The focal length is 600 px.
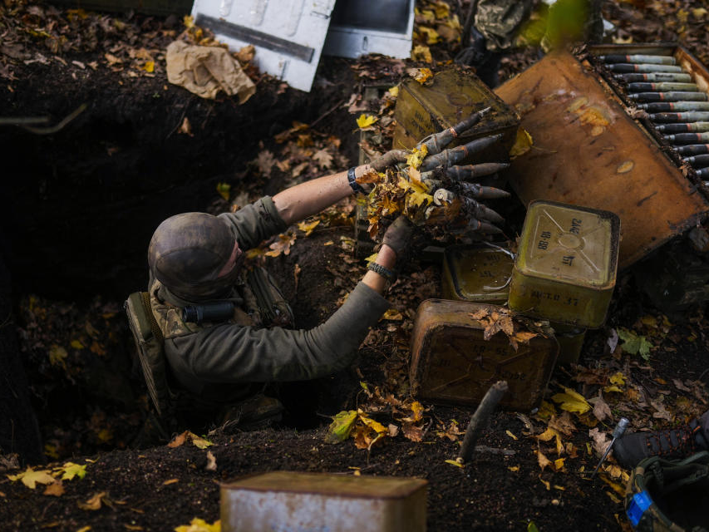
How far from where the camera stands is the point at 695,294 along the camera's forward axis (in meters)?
4.97

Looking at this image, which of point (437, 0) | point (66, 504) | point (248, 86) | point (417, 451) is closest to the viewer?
point (66, 504)

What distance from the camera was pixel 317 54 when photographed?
652cm

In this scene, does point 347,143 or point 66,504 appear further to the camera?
point 347,143

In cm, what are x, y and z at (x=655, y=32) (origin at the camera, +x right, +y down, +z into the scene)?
(391, -303, 786)

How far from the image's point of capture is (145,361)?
4.06 m

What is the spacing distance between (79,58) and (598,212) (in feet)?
17.6

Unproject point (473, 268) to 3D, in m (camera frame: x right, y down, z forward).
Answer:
(0.88, 0.02, 4.46)

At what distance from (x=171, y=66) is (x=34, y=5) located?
1738 mm

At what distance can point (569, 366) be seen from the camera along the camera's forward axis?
4.61 m

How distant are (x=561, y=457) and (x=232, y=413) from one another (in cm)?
229

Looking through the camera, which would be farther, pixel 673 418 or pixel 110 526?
pixel 673 418

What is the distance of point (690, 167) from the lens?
14.9 feet

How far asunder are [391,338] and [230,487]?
2.29m

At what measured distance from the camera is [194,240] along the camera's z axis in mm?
3600

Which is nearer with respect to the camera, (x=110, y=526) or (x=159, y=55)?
(x=110, y=526)

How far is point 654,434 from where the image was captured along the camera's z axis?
4.08m

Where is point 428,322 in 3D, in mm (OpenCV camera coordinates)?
(471, 358, 3814)

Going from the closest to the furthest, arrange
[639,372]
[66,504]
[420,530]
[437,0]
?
[420,530]
[66,504]
[639,372]
[437,0]

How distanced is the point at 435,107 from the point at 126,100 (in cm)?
343

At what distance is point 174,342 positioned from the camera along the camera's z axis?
3.84 metres

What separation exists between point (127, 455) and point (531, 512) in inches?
97.2

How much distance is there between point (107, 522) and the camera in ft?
10.1
